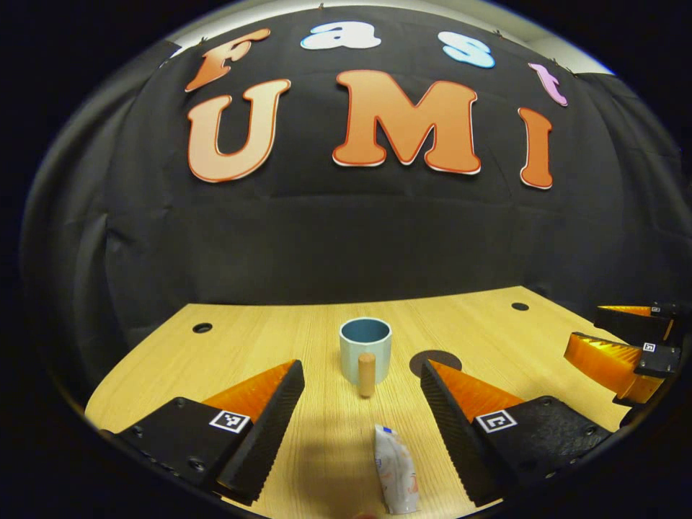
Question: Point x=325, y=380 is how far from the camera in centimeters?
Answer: 31.6

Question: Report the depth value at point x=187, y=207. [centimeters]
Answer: 48.9

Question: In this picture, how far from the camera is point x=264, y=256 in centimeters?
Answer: 52.9

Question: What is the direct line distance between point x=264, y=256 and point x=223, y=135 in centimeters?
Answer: 37.0

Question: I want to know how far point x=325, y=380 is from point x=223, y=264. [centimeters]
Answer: 41.2

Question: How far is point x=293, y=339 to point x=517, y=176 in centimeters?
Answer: 71.8

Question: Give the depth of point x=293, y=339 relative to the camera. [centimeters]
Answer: 43.5

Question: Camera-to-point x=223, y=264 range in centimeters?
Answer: 53.6

